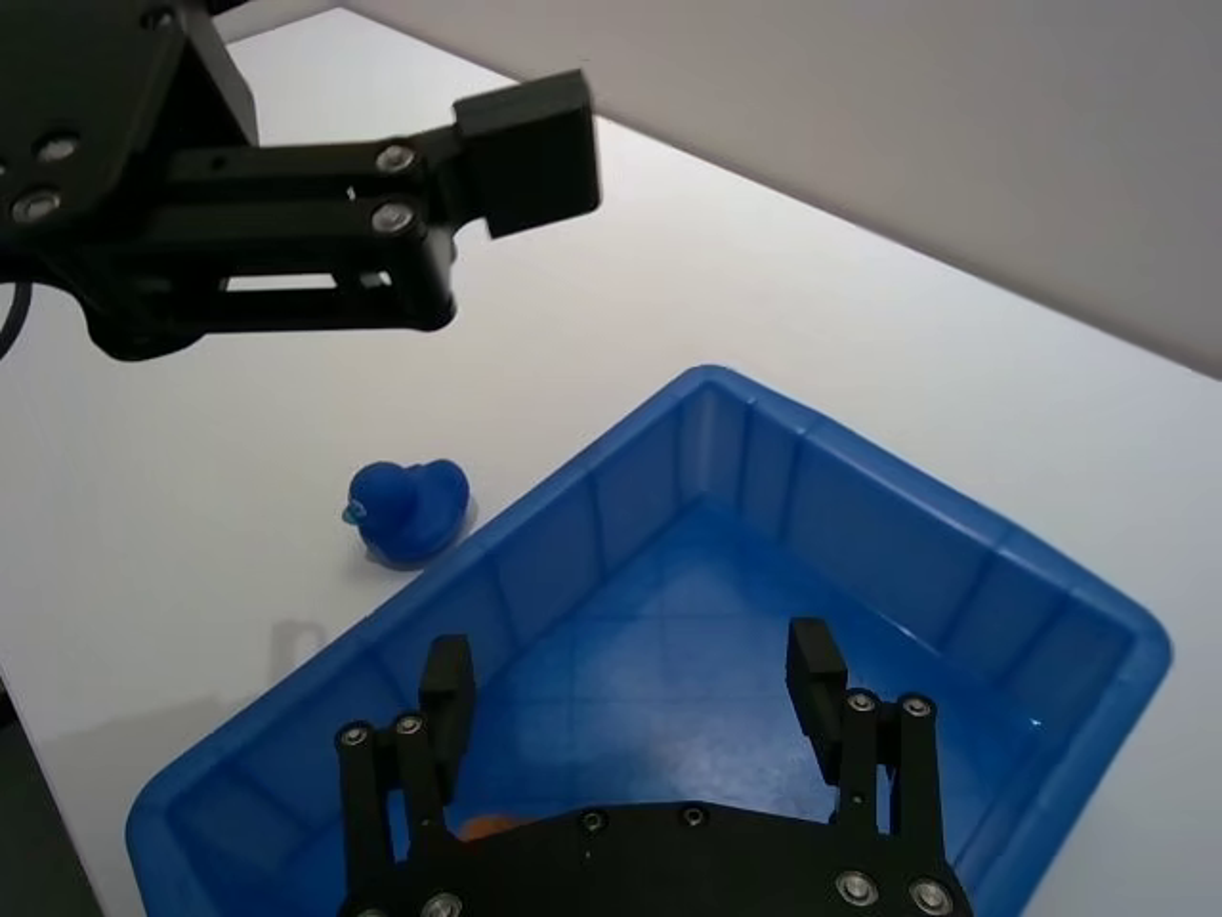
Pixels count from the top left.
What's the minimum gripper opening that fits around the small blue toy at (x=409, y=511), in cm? About 5 cm.
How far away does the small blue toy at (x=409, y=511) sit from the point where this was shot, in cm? About 31 cm.
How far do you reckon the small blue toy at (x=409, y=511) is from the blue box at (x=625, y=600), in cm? About 10 cm.
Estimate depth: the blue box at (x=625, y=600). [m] About 0.31 m.
